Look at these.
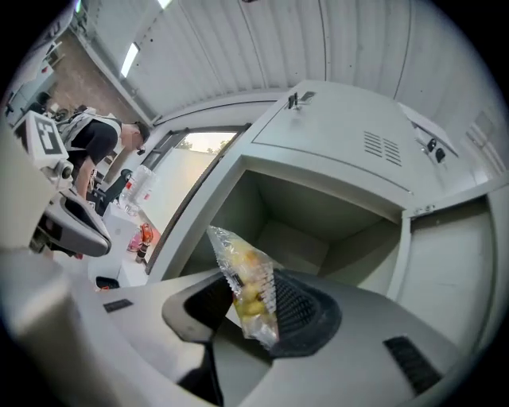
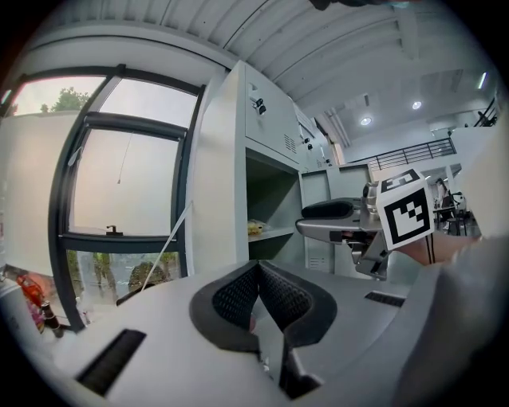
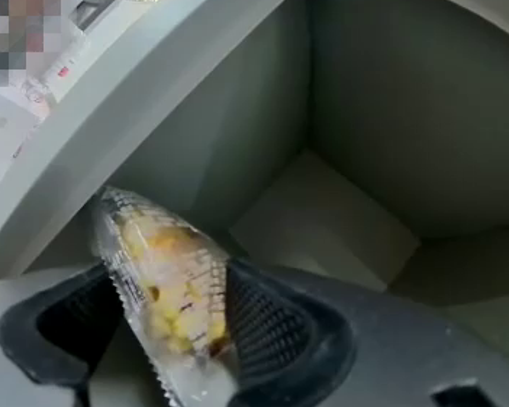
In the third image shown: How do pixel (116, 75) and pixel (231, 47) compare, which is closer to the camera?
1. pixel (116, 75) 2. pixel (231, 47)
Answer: 1.
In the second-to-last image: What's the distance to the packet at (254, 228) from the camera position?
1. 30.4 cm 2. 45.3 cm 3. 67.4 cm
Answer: 1.
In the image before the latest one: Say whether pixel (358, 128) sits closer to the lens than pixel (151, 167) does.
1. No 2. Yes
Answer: 1.
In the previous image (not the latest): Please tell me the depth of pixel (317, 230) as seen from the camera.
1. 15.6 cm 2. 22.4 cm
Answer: 1.
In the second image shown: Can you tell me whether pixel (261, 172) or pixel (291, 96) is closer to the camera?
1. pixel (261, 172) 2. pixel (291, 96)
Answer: 1.
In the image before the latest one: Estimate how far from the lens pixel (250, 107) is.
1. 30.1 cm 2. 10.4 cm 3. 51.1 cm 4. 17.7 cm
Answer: 1.
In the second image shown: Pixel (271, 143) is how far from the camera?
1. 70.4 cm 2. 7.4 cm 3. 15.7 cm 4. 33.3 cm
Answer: 4.
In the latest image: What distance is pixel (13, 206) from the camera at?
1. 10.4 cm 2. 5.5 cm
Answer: 2.
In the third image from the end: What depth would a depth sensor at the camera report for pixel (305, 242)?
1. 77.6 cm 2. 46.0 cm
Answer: 2.
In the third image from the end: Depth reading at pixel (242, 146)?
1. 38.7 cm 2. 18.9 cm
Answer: 2.
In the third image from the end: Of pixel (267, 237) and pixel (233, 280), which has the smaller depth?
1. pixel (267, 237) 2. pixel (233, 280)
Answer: 2.
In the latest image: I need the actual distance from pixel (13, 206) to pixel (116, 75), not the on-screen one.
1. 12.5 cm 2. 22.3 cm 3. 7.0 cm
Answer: 3.
